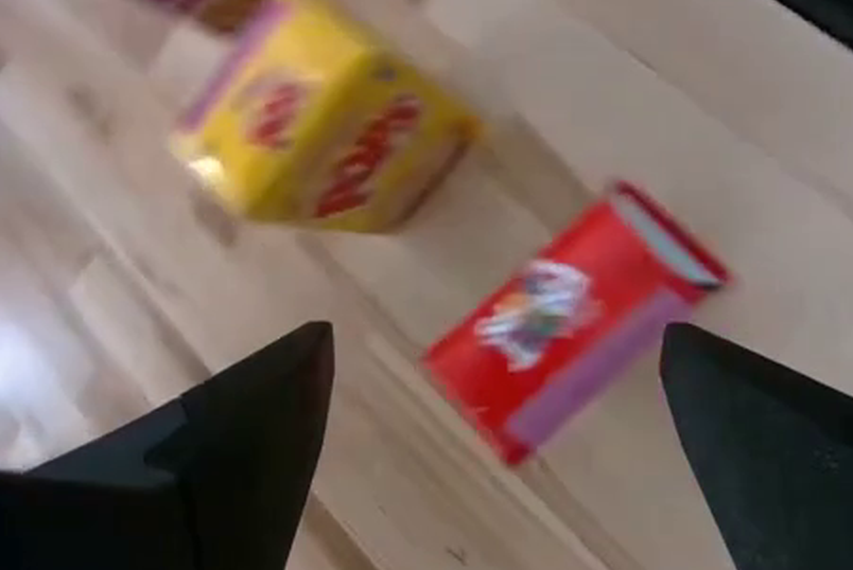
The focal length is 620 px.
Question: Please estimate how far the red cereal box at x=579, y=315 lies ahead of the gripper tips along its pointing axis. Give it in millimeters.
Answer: 40 millimeters

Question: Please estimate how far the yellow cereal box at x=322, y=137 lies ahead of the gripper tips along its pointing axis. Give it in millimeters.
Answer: 96 millimeters

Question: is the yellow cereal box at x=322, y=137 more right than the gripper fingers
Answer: No

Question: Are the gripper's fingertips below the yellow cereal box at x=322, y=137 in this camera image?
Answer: Yes

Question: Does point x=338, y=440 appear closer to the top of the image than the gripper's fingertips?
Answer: No

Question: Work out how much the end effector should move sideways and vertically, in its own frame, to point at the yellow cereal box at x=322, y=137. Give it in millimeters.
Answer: 51 millimeters to the left, then 22 millimeters up

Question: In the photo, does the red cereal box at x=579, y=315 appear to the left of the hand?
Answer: No

